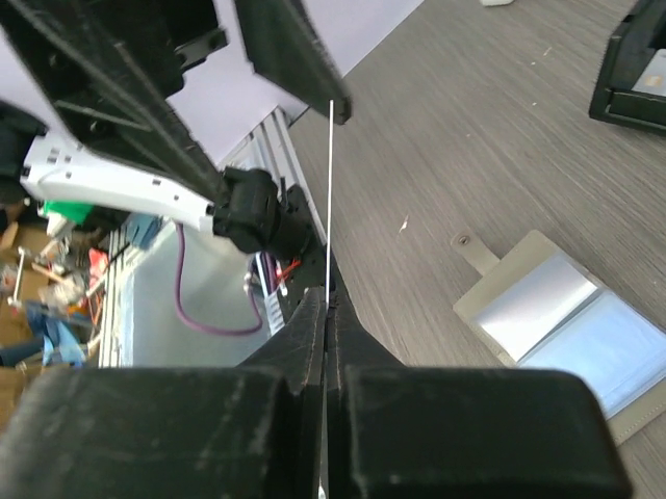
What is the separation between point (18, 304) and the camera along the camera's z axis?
2772 mm

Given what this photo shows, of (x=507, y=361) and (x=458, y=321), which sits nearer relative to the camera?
(x=507, y=361)

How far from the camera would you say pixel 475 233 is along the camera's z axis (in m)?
0.42

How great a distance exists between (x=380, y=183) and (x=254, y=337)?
27.1cm

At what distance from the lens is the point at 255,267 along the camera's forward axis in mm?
618

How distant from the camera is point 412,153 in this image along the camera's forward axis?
508 millimetres

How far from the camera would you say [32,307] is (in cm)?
271.7

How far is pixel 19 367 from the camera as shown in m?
2.35

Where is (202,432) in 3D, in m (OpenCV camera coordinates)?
(-0.010, 0.014, 0.031)

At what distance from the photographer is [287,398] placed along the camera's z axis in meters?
0.04

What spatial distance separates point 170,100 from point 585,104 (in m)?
0.61

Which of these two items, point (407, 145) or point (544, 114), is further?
point (407, 145)

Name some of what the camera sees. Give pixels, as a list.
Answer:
- card (330, 187)

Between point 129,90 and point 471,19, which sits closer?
point 129,90

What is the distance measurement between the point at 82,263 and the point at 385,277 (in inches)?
122.72

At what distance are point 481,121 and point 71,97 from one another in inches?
16.22

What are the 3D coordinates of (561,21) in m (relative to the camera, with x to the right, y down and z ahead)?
(0.248, -0.250, 0.441)

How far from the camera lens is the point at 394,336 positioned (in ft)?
1.42
